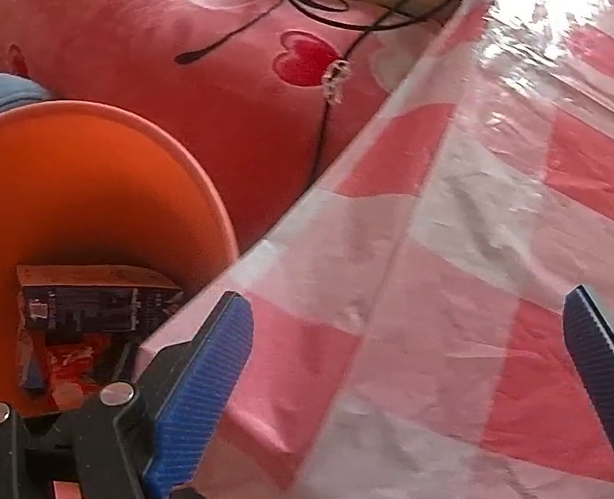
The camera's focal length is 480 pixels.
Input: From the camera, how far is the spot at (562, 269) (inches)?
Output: Estimated at 6.3in.
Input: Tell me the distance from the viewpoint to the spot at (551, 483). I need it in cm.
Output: Roughly 12.4cm from the viewpoint.
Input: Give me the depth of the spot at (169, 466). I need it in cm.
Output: The depth is 7.5cm.
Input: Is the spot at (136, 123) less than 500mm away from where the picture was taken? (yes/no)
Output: Yes.
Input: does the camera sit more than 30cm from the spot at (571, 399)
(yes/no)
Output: No.
